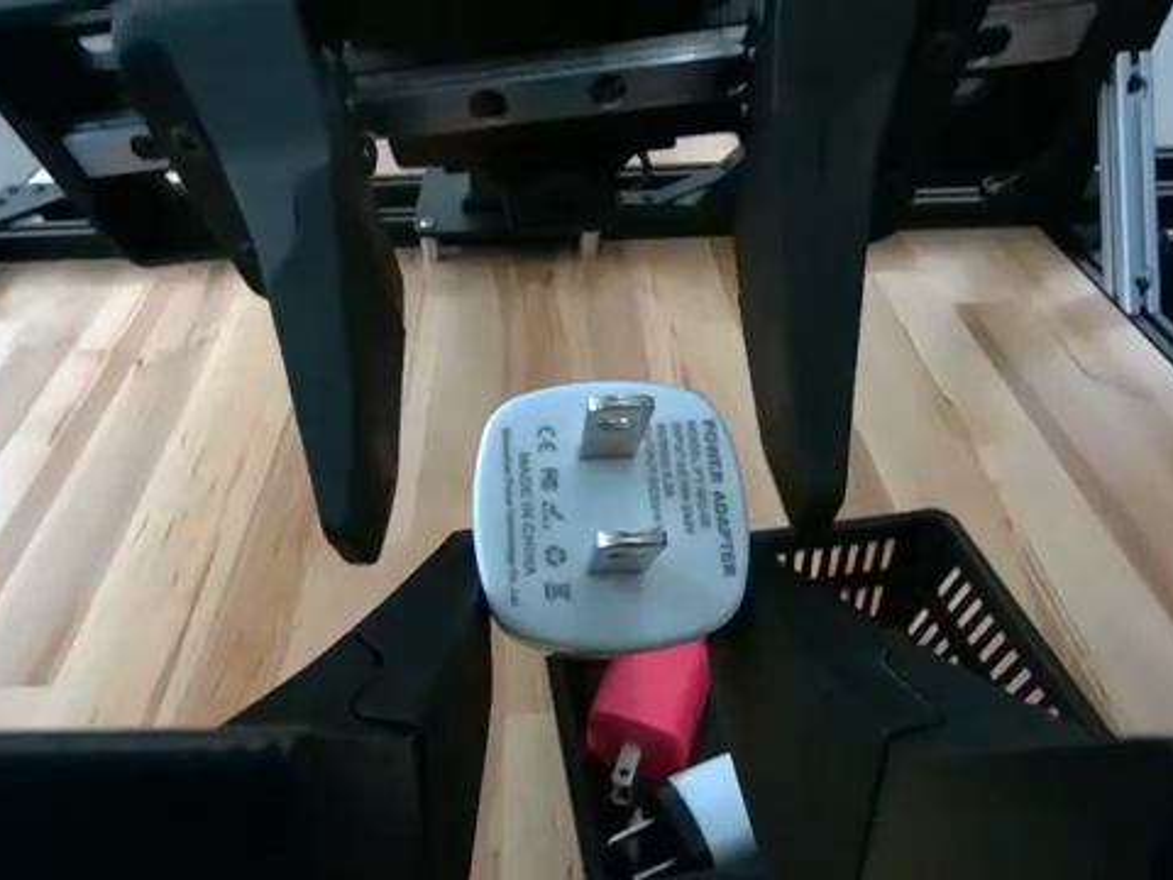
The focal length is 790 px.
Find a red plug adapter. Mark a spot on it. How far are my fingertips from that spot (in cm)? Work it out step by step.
Where the fingertips would meet: at (598, 585), depth ≈ 11.0 cm
Red plug adapter: at (648, 707), depth ≈ 26.2 cm
Ahead = object depth − fingertip depth = 26.2 − 11.0 = 15.2 cm
Right of the fingertips ≈ 3.1 cm
Down from the fingertips ≈ 6.7 cm
Straight-line distance = √(ahead² + right² + down²) = √(15.2² + 3.1² + 6.7²) = 16.9 cm
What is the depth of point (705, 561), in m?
0.090
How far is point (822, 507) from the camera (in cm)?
9.7
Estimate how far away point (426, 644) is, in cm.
7.4
